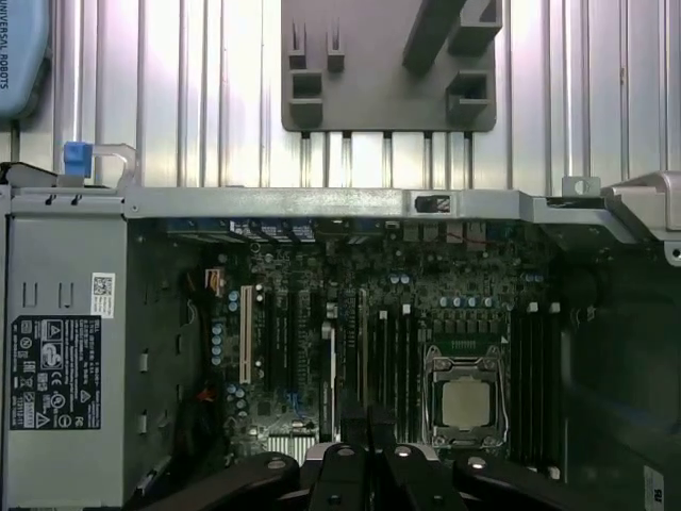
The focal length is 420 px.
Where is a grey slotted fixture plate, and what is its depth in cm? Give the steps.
Location: (346, 82)
Endpoints: (282, 65), (494, 65)
Size in pixels = 494 - 282 = 212 px
True size ~ 20.6 cm
Distance from the camera = focal length * true size / size in pixels = 420 * 20.6 / 212 = 40.8 cm
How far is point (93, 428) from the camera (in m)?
0.235
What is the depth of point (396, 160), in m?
0.410
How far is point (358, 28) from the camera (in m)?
0.404
